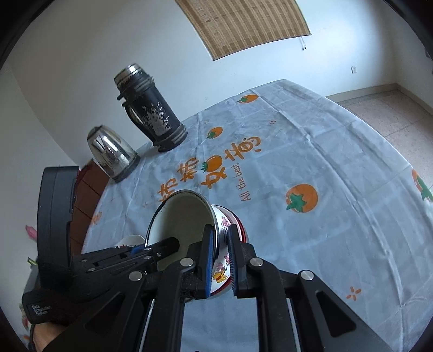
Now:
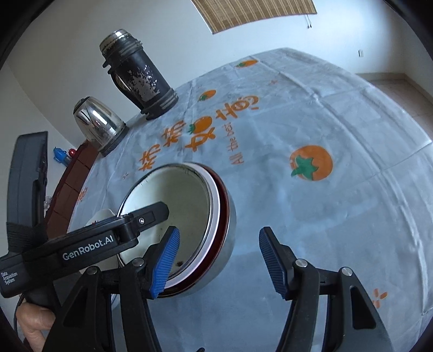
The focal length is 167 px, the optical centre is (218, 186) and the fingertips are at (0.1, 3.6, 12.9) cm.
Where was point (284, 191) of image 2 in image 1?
[281, 221]
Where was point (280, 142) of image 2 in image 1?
[278, 182]
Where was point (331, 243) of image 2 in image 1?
[314, 256]
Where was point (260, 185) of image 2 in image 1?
[264, 216]
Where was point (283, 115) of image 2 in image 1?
[281, 157]
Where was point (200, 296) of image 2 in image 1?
[223, 300]
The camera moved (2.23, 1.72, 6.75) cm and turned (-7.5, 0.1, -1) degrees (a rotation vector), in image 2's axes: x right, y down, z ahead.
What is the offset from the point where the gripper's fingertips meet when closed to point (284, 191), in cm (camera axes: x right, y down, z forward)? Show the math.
In image 1: (281, 221)
Lens distortion: small
Corrected for the turn = (281, 221) rotated by (7.5, -0.1, 1) degrees = (279, 200)
Shift in y = 200 - 191 = 9 px, too small to triangulate
Estimated depth ≈ 16.7 cm
Right of the camera ≈ 7.0 cm
Down from the camera ≈ 0.6 cm
Offset = (right, down, depth) - fingertips = (7.0, 0.6, 16.7) - (0.1, 3.6, 12.9) = (6.9, -3.0, 3.8) cm
Between the fingers? no
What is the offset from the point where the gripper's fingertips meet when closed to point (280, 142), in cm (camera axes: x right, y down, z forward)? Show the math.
In image 1: (278, 182)
Lens distortion: too large to triangulate
Estimated depth ≈ 20.5 cm
Right of the camera ≈ 8.3 cm
Down from the camera ≈ -5.8 cm
Offset = (right, down, depth) - fingertips = (8.3, -5.8, 20.5) - (0.1, 3.6, 12.9) = (8.2, -9.4, 7.6) cm
Between the fingers? no
